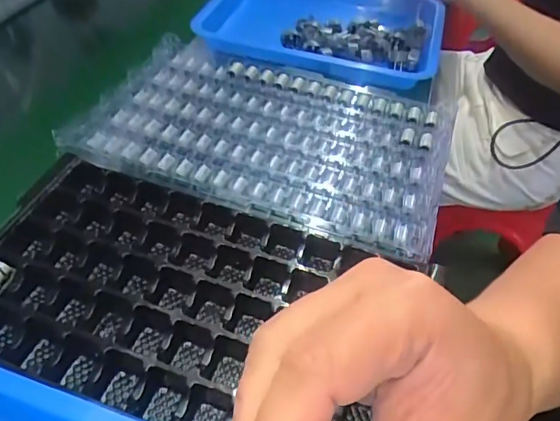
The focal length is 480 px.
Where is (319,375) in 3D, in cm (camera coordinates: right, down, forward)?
(1.1, 4.7, 13.9)

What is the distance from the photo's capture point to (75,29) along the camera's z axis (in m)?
1.544

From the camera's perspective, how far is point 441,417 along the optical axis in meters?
0.155

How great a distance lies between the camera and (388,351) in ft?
0.476

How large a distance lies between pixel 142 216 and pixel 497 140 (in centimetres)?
60.6

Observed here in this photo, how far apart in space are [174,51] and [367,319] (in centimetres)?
53.6

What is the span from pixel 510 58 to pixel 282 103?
1.515 ft

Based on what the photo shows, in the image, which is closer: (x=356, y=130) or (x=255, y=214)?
(x=255, y=214)

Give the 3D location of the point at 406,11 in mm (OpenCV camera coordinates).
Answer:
(203, -318, 772)

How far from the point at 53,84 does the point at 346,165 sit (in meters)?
1.359

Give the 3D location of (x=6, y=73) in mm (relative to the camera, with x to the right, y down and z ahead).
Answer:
(-847, -423, 1486)

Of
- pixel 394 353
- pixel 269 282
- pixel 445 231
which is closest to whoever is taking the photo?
pixel 394 353

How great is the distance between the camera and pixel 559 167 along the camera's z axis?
0.763 metres

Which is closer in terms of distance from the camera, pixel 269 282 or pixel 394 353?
pixel 394 353

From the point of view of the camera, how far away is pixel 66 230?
395mm

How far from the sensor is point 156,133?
499 millimetres

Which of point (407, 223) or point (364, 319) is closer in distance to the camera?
point (364, 319)

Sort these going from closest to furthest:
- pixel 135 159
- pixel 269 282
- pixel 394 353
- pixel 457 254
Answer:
pixel 394 353 → pixel 269 282 → pixel 135 159 → pixel 457 254

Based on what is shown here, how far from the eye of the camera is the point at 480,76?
914mm

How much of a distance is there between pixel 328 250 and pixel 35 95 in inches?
55.99

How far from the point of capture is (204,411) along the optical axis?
1.090 feet

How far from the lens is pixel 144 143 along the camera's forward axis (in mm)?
488

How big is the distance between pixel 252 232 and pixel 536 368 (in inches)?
10.52
